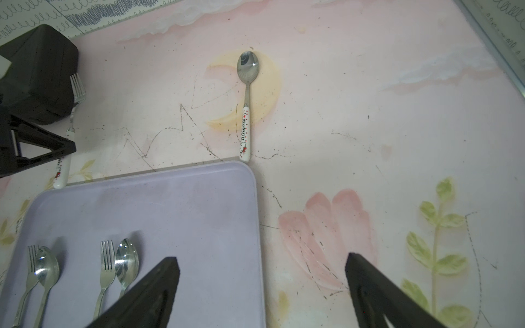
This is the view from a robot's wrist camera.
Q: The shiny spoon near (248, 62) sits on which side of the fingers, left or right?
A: Left
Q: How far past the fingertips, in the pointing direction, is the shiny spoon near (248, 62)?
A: 259 millimeters
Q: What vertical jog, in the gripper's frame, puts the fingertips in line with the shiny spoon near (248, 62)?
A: Up by 88 millimeters
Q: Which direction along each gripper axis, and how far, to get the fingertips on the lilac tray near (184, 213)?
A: Left by 105 millimeters, down by 86 millimeters and forward by 132 millimeters
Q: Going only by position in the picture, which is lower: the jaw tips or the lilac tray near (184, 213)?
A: The jaw tips
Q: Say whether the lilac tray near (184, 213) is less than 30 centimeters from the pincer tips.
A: Yep
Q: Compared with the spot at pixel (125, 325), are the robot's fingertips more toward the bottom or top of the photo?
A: Top
